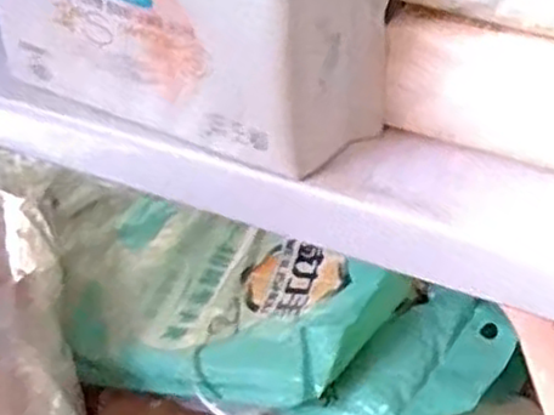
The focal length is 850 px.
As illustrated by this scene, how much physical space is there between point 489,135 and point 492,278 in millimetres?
58

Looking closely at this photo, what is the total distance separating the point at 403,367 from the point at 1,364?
205 mm

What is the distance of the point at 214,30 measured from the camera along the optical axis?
0.297m

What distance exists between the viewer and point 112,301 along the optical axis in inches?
21.59

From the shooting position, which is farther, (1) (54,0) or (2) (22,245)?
(2) (22,245)

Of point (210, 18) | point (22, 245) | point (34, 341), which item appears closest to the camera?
point (210, 18)

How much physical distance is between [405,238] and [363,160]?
3.6 centimetres

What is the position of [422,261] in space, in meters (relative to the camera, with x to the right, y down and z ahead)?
(0.054, 0.020, 0.314)

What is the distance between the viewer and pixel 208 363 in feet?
1.542

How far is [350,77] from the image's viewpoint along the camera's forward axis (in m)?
0.320

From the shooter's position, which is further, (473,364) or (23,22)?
(473,364)

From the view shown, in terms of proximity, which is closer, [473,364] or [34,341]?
[473,364]

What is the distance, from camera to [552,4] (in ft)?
0.969

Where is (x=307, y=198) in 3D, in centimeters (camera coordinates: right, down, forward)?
(1.2, -0.4, 32.4)

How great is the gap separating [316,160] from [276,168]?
16 millimetres

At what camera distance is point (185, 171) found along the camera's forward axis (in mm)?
353

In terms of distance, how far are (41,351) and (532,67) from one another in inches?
12.14

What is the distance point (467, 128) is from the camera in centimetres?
32.9

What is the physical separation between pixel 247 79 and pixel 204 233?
9.93 inches

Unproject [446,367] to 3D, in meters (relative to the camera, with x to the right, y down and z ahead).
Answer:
(0.086, 0.081, 0.432)

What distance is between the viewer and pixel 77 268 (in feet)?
1.902

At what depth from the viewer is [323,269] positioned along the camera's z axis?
19.40 inches

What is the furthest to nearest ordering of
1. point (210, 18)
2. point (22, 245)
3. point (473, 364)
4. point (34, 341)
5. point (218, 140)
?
point (22, 245) > point (34, 341) > point (473, 364) > point (218, 140) > point (210, 18)
